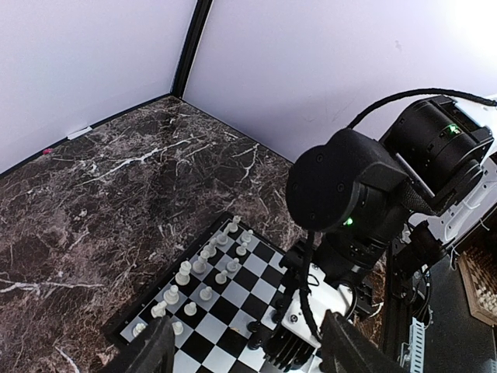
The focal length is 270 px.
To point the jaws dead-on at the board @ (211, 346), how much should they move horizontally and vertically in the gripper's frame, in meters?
Left 0.040 meters, then down 0.203 meters

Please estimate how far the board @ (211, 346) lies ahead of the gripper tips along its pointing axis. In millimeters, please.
118 millimeters

